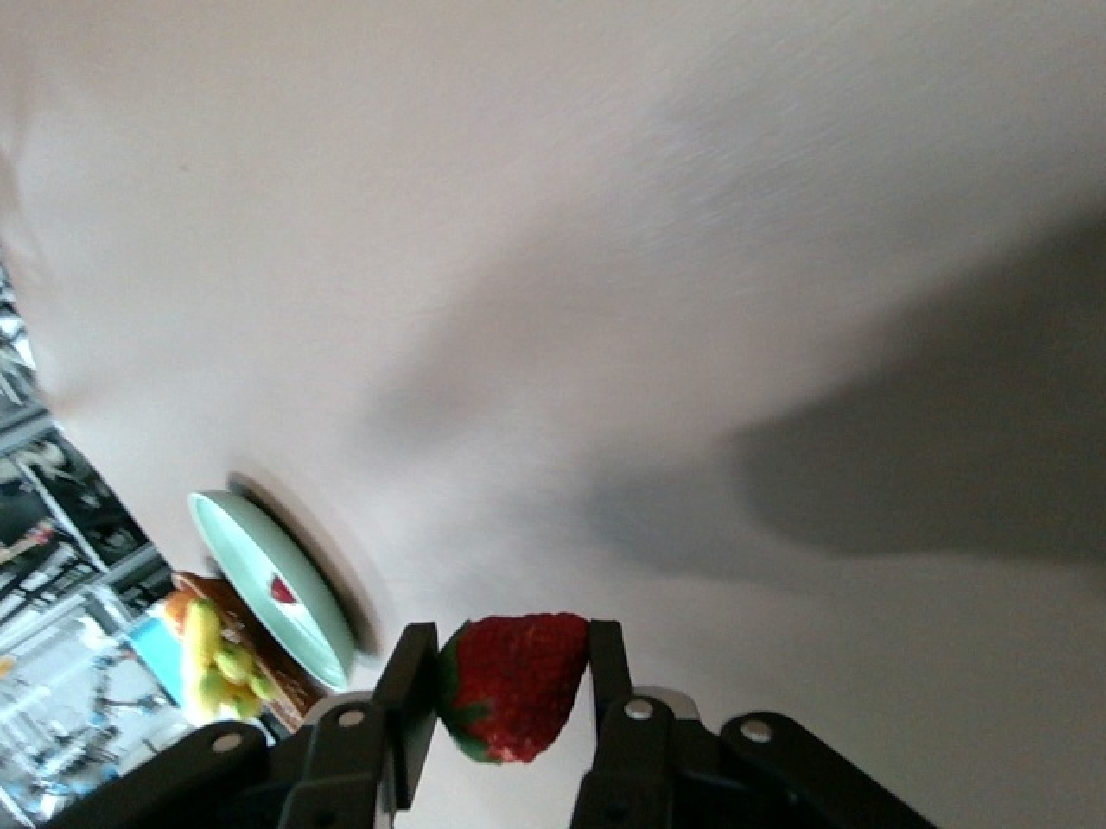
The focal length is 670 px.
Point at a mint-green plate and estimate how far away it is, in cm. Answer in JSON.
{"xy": [251, 570], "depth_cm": 56.5}
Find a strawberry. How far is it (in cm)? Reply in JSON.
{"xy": [508, 669], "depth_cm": 13.4}
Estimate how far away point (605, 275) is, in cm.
16.8
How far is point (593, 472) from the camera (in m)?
0.21
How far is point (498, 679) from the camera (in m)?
0.13
